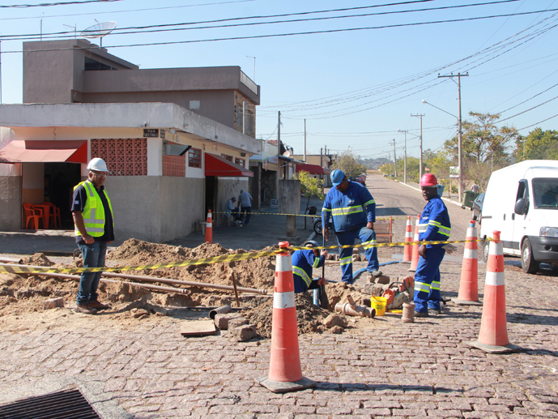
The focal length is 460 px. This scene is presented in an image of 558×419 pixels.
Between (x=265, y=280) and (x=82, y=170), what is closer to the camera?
(x=265, y=280)

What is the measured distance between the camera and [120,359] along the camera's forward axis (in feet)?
13.5

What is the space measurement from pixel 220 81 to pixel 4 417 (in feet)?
77.6

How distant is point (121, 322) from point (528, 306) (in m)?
5.49

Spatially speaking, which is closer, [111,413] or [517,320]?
[111,413]

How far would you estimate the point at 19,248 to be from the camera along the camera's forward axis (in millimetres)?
11732

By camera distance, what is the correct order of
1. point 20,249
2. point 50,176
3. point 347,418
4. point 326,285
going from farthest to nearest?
1. point 50,176
2. point 20,249
3. point 326,285
4. point 347,418

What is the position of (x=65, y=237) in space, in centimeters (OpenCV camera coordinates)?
(-644, 85, 1355)

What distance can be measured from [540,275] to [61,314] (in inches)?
348

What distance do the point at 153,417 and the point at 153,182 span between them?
1079 centimetres

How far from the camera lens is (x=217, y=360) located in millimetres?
4080

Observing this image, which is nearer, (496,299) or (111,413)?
(111,413)

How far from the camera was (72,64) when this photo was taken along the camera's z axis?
85.8 feet

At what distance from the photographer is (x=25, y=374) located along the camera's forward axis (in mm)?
3803

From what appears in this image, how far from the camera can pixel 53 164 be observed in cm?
1732

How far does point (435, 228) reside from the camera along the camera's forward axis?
230 inches

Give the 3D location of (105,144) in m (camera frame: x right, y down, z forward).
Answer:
(-5.18, -1.94, 13.49)

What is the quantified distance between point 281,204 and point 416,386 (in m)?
13.2

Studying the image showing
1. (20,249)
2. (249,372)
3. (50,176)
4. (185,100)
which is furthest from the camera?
(185,100)

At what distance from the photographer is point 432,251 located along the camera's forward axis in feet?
18.9

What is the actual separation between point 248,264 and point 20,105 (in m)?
9.70

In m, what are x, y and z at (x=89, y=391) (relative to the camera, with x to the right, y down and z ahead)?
(-1.47, 1.40, 3.49)

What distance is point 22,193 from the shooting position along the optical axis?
47.3ft
